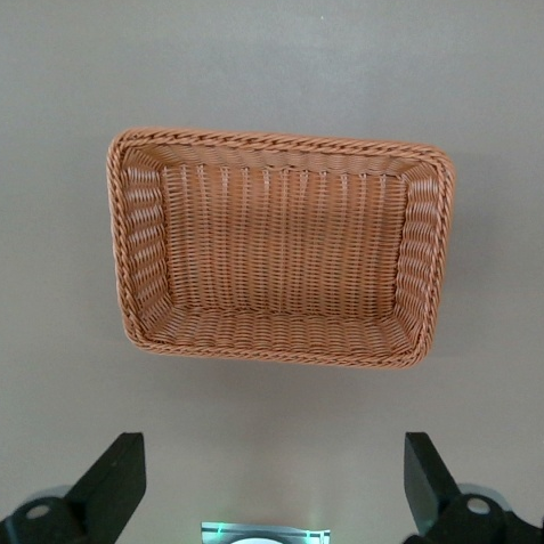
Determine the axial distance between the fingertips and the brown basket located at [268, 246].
14.1 in.

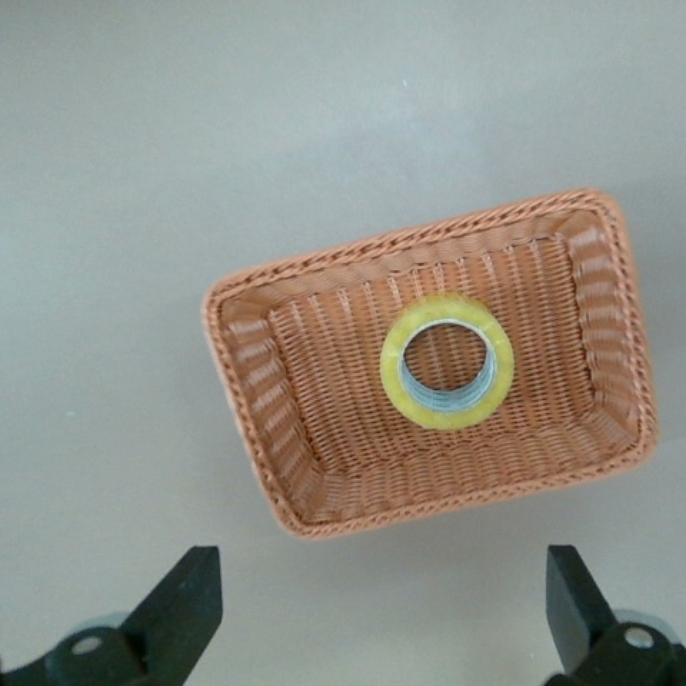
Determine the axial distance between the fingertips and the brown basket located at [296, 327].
13.6 in.

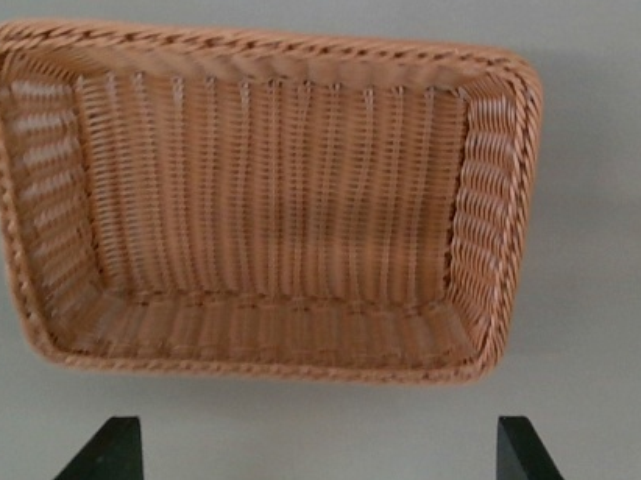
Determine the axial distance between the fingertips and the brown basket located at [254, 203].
11.4 in.

